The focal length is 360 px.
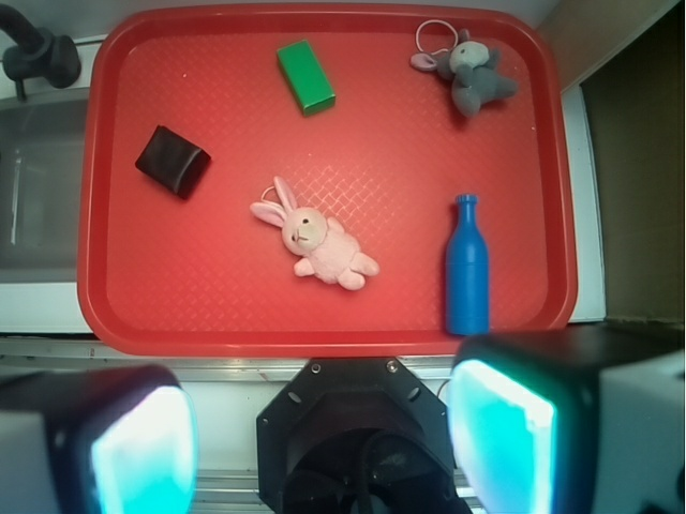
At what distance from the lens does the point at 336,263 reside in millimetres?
267

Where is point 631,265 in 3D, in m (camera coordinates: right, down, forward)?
(0.262, 0.003, 0.282)

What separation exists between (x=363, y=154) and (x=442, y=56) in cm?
11.1

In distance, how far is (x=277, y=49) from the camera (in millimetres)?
311

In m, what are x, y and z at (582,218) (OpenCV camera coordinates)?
(0.236, -0.040, 0.312)

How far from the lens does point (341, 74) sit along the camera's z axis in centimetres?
31.1

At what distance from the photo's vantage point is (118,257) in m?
0.293

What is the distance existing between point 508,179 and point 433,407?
8.09 inches

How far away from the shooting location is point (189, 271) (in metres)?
0.294

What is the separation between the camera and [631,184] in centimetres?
27.9

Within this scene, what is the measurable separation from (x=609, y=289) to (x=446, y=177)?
183mm

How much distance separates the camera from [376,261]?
0.978ft

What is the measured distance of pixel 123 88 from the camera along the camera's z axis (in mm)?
304

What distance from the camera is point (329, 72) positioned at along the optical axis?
0.311 meters

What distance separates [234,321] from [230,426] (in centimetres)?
8.7

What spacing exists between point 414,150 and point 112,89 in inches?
10.74

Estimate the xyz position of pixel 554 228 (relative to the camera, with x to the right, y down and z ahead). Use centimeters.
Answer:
(19.9, -2.9, 29.8)

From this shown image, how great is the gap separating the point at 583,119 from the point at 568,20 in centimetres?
9.2
